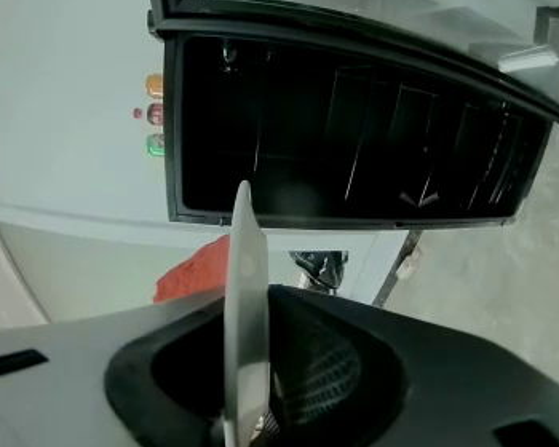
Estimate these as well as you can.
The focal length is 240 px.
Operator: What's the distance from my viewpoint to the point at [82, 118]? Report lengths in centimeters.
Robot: 60.7 centimeters
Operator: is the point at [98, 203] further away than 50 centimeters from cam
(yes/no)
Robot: yes
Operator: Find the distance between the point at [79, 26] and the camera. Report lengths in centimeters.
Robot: 41.9 centimeters
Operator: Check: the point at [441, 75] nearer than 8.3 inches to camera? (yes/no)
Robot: no
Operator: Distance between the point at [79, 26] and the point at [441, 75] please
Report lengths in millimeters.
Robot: 934 millimeters
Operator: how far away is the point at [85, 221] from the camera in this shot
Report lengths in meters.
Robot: 0.888 meters
